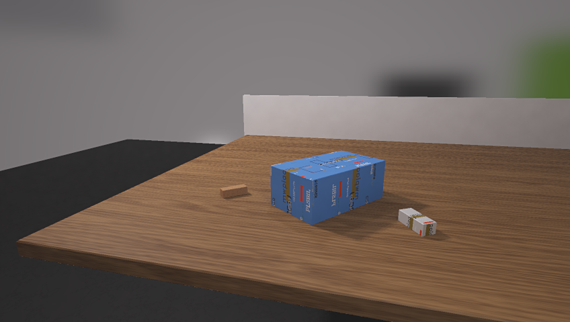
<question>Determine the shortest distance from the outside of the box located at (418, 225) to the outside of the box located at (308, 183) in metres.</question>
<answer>0.09</answer>
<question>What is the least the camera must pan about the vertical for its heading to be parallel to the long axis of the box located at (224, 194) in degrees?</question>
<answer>61</answer>
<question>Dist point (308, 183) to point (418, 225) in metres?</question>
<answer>0.20</answer>
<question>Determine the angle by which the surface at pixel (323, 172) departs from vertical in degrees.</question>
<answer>90</answer>
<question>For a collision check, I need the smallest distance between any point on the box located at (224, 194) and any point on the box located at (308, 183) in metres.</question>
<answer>0.09</answer>
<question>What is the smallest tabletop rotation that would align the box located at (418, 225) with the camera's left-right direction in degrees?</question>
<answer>73</answer>
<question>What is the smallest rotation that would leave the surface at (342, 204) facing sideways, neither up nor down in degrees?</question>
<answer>0</answer>
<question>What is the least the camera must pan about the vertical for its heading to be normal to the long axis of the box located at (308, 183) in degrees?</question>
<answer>39</answer>
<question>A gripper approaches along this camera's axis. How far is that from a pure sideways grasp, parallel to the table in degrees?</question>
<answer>15</answer>
